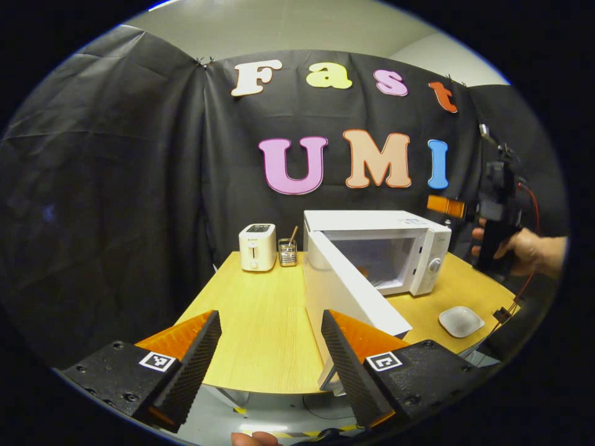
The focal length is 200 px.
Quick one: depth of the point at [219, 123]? 780 mm
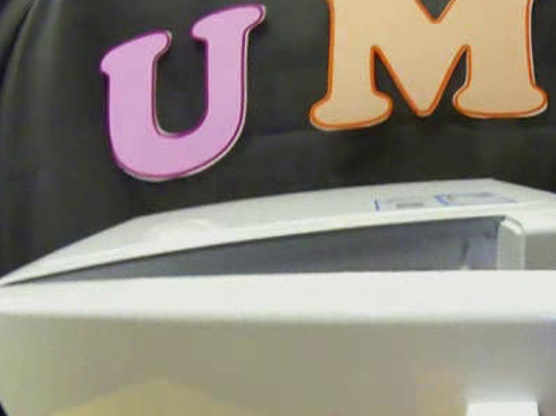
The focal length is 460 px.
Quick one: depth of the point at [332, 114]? 650 mm
